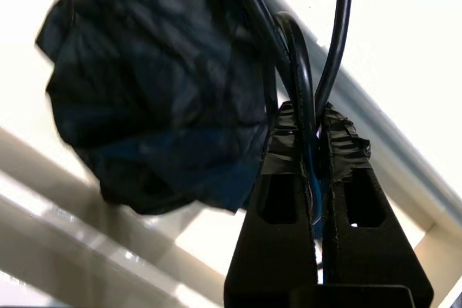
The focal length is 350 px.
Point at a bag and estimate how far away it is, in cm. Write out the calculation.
Location: (155, 85)
Edges: (49, 82), (264, 79)
Span in the image = √((264 − 49)² + (82 − 79)²) = 215 px
Real span ≈ 13.0 cm
Depth = focal length × real span ÷ span in the image = 350 × 13.0 ÷ 215 = 21.2 cm
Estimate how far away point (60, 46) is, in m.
0.21
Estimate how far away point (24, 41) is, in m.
0.24
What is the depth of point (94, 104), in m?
0.20
